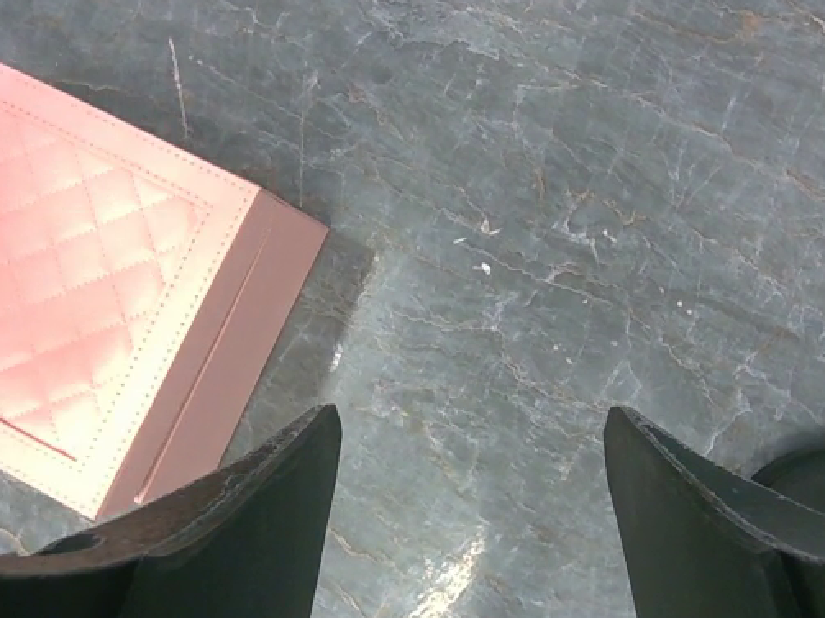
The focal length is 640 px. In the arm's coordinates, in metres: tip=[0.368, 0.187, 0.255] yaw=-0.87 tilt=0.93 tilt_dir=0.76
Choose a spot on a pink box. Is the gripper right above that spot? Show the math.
Pink box: pixel (130, 274)
Going straight down, the gripper lands at: (507, 391)
Offset right in the picture ≈ -0.172 m
Offset up in the picture ≈ 0.059 m
Picture right, in the arm's axes = (cos(yaw), sin(yaw)) = (cos(-0.87), sin(-0.87)) = (0.645, -0.764)
Picture up, in the arm's axes = (-sin(yaw), cos(yaw)) = (0.764, 0.645)
Move = offset right * picture right + offset up * picture up = -0.172 * (0.645, -0.764) + 0.059 * (0.764, 0.645) = (-0.066, 0.169) m
Goal = tip + move = (0.368, 0.187) + (-0.066, 0.169) = (0.302, 0.356) m
Distance to move = sqrt((-0.066)^2 + 0.169^2) = 0.181 m
Lined up (within 0.02 m)? 0.181 >= 0.02, so no
